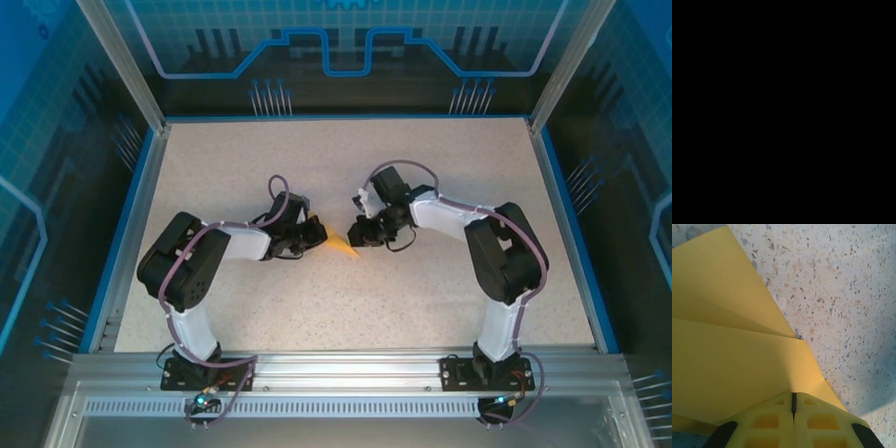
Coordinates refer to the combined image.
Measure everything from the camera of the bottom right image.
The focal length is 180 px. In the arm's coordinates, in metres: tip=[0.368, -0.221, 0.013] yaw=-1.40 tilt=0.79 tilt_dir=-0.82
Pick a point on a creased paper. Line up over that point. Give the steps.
Creased paper: pixel (713, 355)
Going straight down, the gripper lands at: (793, 401)
Gap right in the image ≈ -0.039 m
Gap up in the image ≈ 0.029 m
Image right, in the arm's axes = (cos(yaw), sin(yaw)) = (cos(-1.40), sin(-1.40)) = (0.170, -0.985)
Image up, in the arm's axes = (-sin(yaw), cos(yaw)) = (0.985, 0.170)
Move = gap right · image right + gap up · image up = -0.039 · (0.170, -0.985) + 0.029 · (0.985, 0.170) = (0.022, 0.043) m
New position = tip + move = (0.368, -0.221) + (0.022, 0.043) = (0.390, -0.178) m
Distance to move = √(0.022² + 0.043²) = 0.048 m
Lined up already (within 0.02 m)? 0.048 ≥ 0.02, so no
